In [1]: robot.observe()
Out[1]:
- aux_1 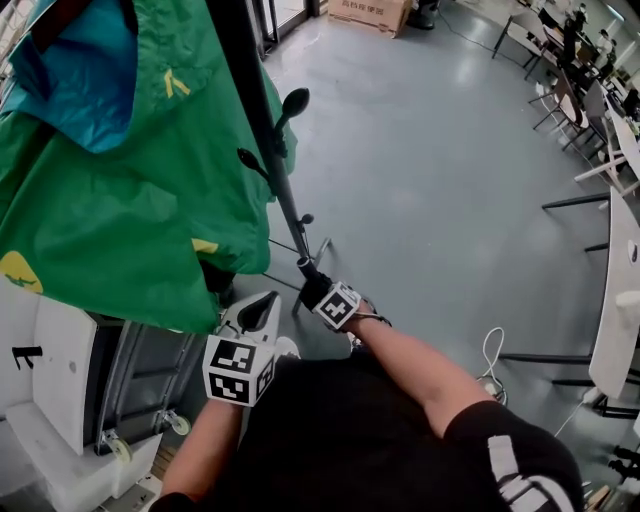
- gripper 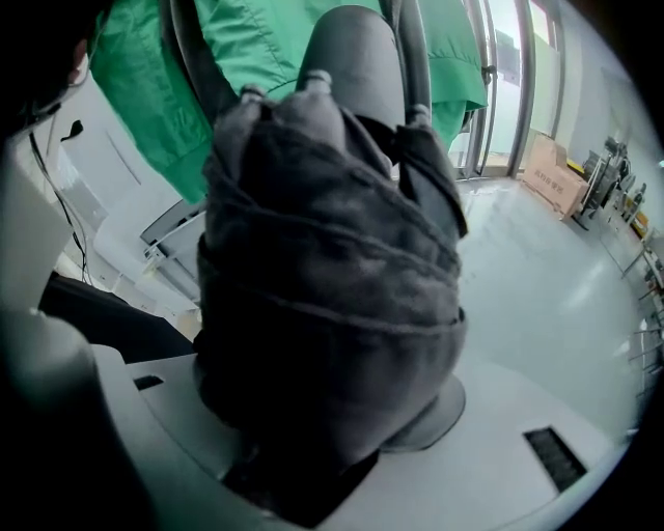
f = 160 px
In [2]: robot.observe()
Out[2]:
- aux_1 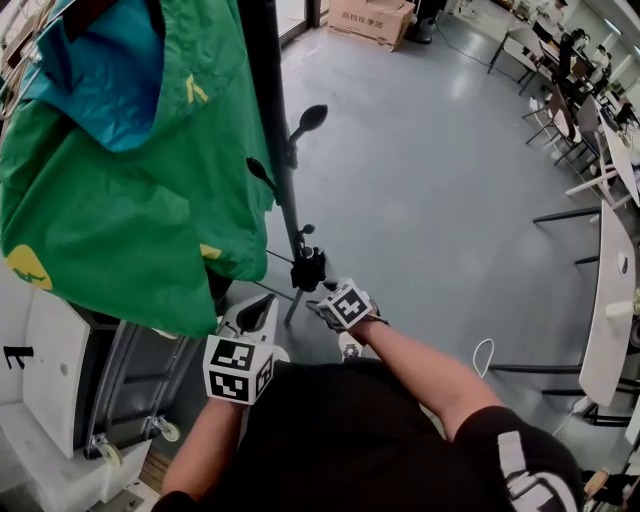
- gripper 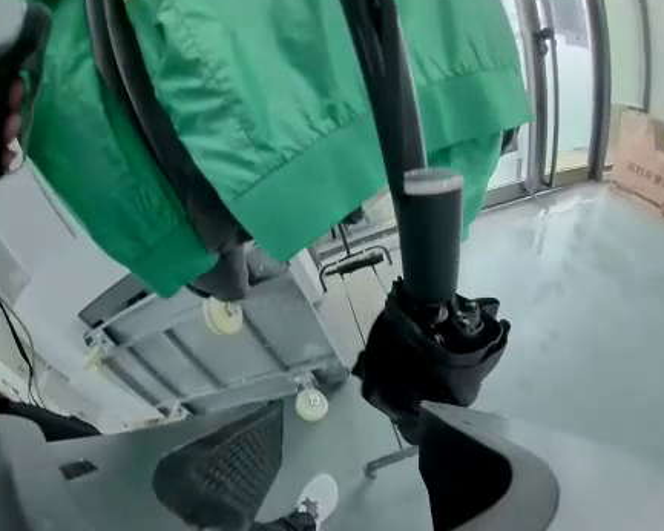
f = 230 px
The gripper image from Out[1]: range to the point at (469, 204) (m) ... 0.990
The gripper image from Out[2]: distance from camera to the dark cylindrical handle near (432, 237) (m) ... 0.112
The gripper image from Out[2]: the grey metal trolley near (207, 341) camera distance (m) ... 0.722
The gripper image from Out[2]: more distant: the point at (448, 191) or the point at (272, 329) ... point at (272, 329)
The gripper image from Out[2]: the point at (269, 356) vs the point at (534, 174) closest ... point at (269, 356)
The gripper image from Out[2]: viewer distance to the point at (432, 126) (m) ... 0.223
